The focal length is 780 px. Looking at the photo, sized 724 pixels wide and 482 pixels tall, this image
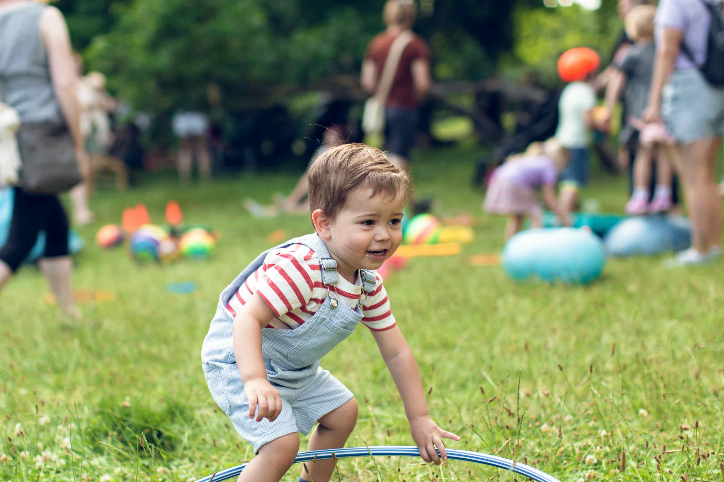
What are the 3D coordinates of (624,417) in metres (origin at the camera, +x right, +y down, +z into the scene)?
(0.87, 0.58, 2.58)

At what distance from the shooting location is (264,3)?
1565cm

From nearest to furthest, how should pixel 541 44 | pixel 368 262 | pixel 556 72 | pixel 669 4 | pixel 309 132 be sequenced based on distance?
pixel 368 262, pixel 669 4, pixel 309 132, pixel 556 72, pixel 541 44

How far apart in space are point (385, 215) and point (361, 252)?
0.37 feet

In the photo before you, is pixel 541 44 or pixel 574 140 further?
pixel 541 44

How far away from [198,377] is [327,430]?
4.14 ft

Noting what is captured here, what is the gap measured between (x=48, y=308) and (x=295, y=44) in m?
10.4

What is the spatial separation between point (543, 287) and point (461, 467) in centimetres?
264

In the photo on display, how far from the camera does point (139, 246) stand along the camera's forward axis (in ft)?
24.2

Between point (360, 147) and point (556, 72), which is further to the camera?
point (556, 72)

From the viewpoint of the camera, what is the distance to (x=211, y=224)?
10.3 meters

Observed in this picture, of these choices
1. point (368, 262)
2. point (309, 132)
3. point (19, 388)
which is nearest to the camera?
point (368, 262)

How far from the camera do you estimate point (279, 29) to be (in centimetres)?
1609

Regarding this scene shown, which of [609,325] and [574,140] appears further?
[574,140]

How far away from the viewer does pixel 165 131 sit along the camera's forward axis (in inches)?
564

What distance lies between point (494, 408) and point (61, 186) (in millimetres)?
2604

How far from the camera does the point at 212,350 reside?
2.16m

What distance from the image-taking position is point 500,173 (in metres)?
7.34

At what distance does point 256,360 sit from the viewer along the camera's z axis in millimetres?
1900

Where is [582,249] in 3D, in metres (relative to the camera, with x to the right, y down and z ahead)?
(1.45, 0.06, 5.16)

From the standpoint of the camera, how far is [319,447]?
2290mm

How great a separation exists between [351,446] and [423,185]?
1155 centimetres

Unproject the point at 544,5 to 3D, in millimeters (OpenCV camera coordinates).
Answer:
(4913, -6356, 21277)
